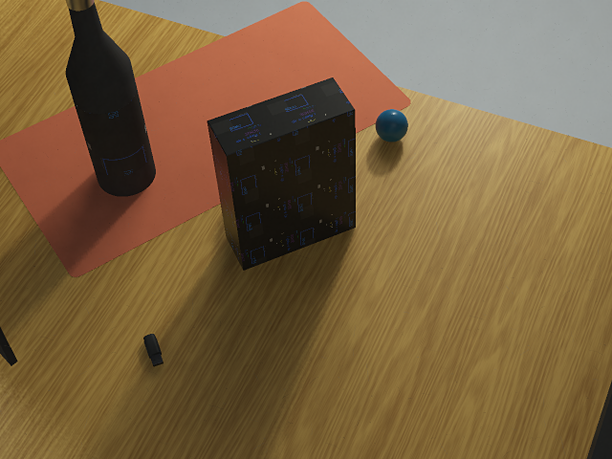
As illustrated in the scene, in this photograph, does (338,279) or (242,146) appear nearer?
(242,146)

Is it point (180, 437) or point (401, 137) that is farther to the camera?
point (401, 137)

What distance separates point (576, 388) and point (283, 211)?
37.9cm

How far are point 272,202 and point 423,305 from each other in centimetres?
21.3

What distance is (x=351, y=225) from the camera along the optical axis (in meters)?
1.267

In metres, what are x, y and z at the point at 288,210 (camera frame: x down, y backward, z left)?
(-0.021, -1.193, 0.020)

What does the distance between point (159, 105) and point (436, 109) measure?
37.8 cm

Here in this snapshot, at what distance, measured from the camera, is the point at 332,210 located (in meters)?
1.229

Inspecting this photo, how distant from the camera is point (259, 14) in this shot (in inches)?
114.03

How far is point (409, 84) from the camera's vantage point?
8.867ft

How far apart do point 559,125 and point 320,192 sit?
154.5 centimetres

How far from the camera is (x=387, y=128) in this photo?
1.330m

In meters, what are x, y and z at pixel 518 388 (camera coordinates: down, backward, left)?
(0.174, -1.130, -0.232)

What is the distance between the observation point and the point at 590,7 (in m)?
2.861

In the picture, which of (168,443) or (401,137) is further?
(401,137)

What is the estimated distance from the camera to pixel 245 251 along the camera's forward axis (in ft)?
3.987

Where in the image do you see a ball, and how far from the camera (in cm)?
(391, 125), 132.8 cm

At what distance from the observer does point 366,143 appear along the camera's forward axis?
1361mm
